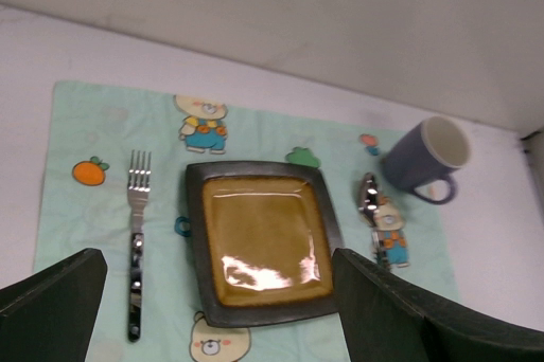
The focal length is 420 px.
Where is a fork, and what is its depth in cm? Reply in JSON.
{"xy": [140, 160], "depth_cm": 49.9}
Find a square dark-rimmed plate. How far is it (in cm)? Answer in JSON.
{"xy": [265, 231], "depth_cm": 51.6}
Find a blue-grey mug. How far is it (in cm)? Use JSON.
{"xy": [433, 149], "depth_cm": 53.3}
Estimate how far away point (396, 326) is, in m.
0.093
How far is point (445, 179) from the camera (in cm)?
55.5
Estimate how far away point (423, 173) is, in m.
0.567
